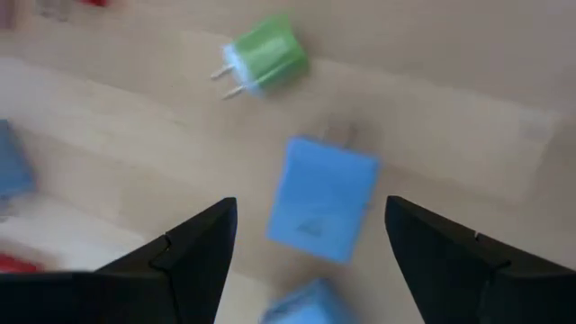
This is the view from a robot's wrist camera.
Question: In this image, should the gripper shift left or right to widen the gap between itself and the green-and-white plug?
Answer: right

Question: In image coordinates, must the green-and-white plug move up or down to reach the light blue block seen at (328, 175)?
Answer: down

